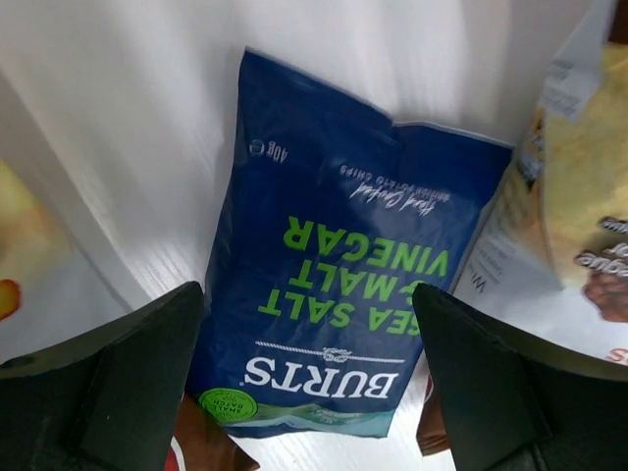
- If you want to line up with the bag seen at 351,208, is it a left or a right move?
A: left
B: right
- B
- find the forward offset of the bag seen at 351,208 from the fingertips along the approach axis
A: 1.4 centimeters
B: 10.7 centimeters
C: 2.8 centimeters
D: 5.5 centimeters
- C
